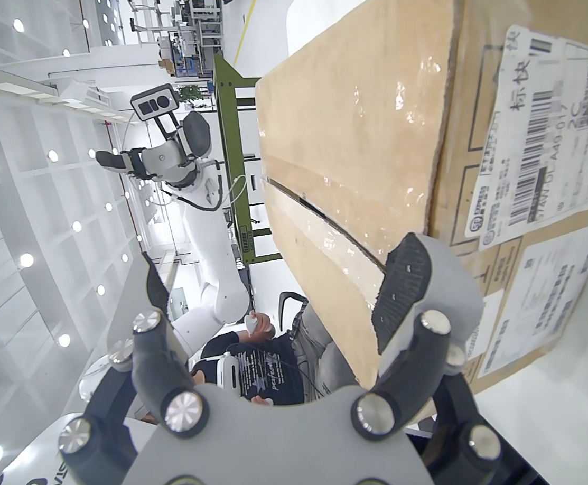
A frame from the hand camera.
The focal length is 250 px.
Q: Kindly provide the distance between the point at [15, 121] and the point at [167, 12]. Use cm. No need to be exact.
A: My estimate is 343 cm.
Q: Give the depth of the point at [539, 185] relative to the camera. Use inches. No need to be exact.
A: About 4 in.
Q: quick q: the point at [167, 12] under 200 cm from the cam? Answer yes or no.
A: no
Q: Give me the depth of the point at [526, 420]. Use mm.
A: Somewhere near 226 mm.
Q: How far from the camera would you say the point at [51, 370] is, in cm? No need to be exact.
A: I'd say 373 cm.
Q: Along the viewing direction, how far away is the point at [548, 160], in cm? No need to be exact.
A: 9 cm, roughly.
